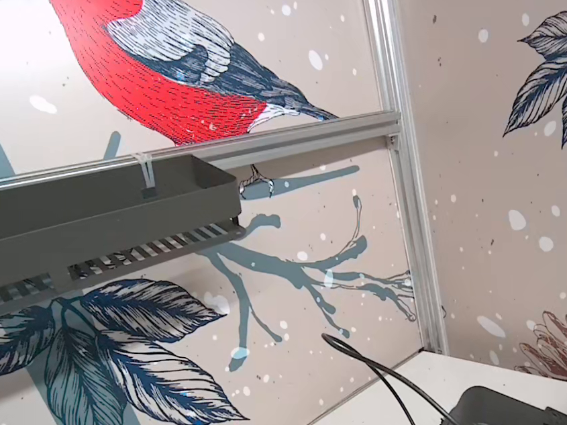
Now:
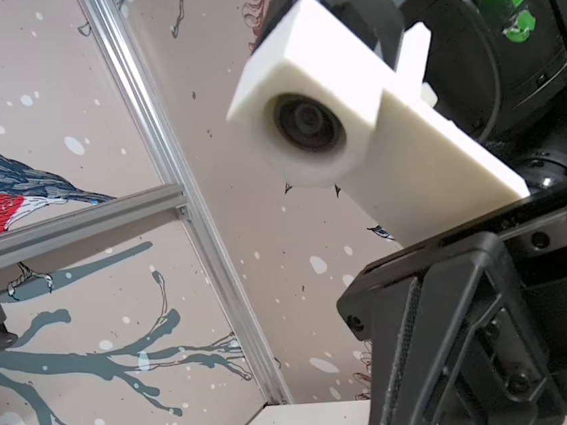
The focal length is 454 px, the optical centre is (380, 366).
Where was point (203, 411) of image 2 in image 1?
[367, 339]
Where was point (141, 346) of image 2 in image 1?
[329, 264]
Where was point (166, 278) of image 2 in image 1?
[364, 204]
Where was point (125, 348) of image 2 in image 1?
[316, 263]
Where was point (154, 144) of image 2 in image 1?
[383, 68]
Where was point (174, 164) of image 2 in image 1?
[396, 91]
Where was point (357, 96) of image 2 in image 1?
moved
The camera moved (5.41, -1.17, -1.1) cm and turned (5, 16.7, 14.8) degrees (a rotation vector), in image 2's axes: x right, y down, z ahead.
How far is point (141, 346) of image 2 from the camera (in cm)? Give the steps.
Match in image 1: (329, 264)
Lens distortion: small, but non-square pixels can throw off triangulation
Estimated depth ≈ 76.0 cm
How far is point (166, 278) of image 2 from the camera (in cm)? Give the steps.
Match in image 1: (364, 204)
Lens distortion: small, but non-square pixels can throw off triangulation
Estimated depth ≈ 80.9 cm
